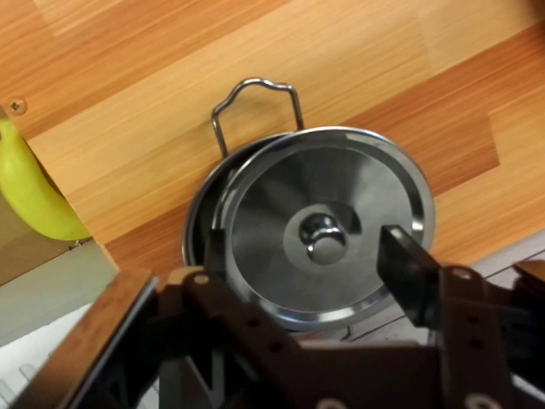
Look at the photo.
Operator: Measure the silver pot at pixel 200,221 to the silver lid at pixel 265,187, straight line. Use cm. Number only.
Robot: 3.3
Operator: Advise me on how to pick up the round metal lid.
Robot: Grip its central knob.
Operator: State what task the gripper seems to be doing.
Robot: Placing or removing a pot lid.
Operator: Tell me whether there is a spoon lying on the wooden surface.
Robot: No, there isn't.
